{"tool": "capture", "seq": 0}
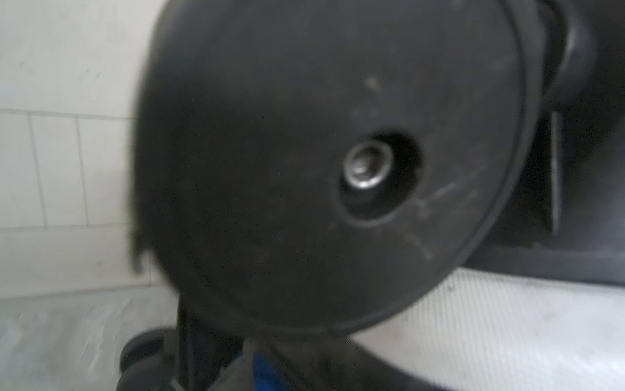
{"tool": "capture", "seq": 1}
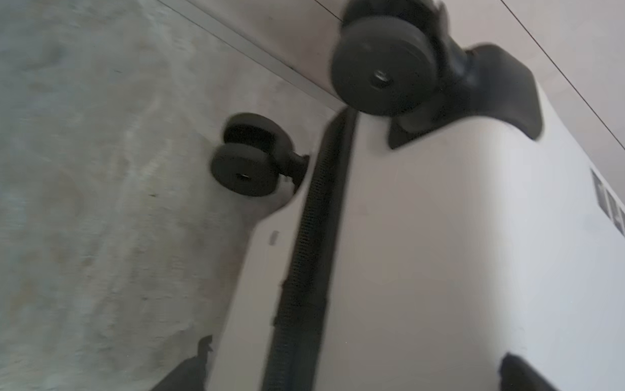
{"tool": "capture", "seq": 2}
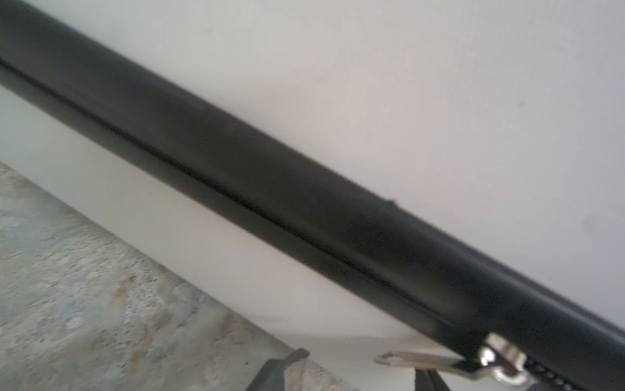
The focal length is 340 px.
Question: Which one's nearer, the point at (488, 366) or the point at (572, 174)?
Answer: The point at (572, 174)

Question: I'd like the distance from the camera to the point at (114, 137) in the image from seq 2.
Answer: Around 8.5 centimetres

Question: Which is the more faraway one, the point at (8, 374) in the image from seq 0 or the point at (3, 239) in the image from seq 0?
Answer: The point at (3, 239) in the image from seq 0

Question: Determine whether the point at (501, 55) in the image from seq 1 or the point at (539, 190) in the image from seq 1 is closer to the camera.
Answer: The point at (539, 190) in the image from seq 1

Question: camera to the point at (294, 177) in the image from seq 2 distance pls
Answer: Around 6.6 centimetres

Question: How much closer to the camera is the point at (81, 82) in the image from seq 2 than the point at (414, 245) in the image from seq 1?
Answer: 5.5 centimetres

